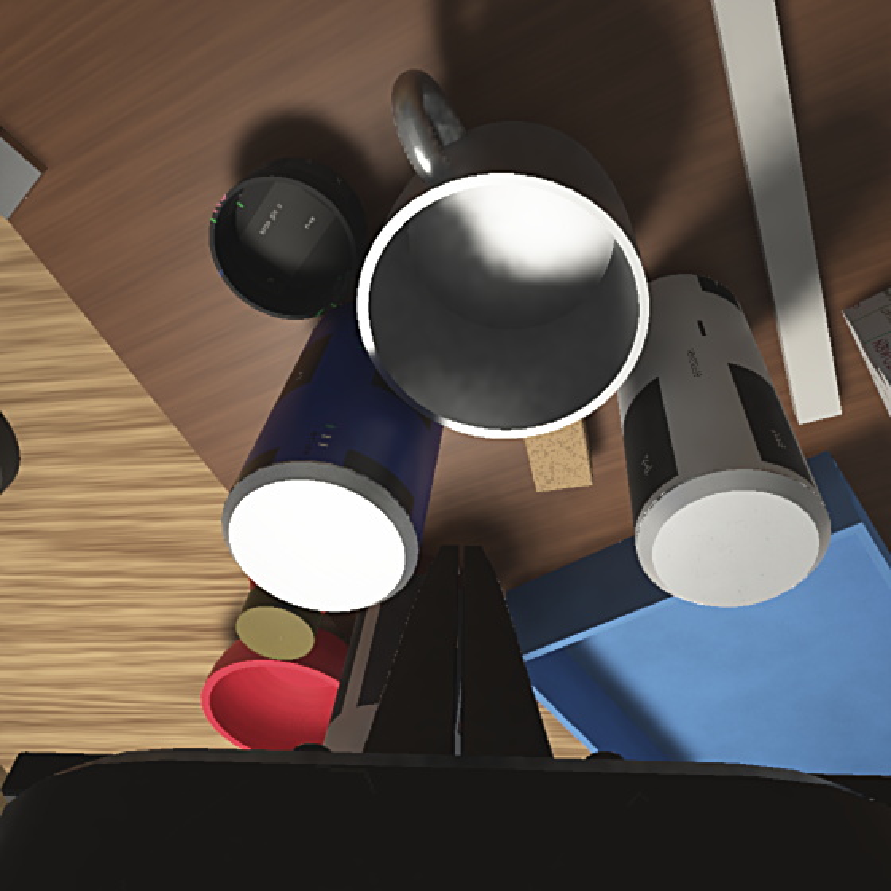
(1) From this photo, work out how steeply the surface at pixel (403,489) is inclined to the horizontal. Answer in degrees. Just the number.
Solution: 90
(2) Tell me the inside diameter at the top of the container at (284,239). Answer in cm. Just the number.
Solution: 5.3
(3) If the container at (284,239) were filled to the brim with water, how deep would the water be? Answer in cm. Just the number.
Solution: 2.3
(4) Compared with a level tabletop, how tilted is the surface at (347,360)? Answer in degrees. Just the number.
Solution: 90
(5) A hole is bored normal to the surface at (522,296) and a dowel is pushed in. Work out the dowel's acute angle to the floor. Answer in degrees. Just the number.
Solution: 90
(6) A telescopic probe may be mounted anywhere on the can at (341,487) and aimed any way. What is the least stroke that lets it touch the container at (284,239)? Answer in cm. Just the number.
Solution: 0.7
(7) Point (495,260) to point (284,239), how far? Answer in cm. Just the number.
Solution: 8.6
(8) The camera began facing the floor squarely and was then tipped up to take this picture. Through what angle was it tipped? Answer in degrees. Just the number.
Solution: 37
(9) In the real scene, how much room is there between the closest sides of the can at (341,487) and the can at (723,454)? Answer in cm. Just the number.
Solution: 6.8
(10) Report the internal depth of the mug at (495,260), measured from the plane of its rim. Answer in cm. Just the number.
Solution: 6.9
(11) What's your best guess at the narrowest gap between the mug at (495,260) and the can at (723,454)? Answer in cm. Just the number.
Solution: 0.8
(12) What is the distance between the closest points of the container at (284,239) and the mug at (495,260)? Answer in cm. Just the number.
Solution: 1.2
